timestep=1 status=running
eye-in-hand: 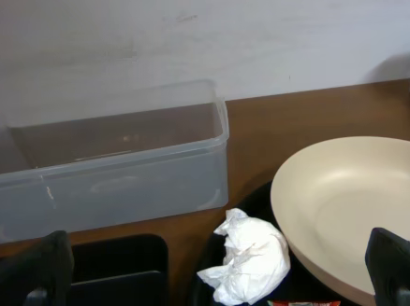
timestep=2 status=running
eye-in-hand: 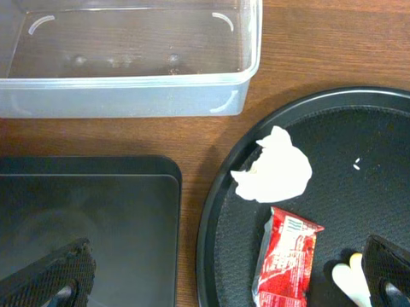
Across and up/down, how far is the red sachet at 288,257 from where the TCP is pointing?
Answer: 55 mm to the right / 131 mm down
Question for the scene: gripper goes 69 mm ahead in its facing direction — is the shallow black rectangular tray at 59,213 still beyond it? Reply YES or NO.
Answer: YES
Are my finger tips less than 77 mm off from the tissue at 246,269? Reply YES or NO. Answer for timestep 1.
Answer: NO
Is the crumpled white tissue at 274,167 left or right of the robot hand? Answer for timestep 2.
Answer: right
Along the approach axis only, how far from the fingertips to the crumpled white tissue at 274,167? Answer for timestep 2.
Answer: approximately 155 mm
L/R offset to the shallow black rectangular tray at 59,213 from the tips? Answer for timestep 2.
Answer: 181 mm to the left
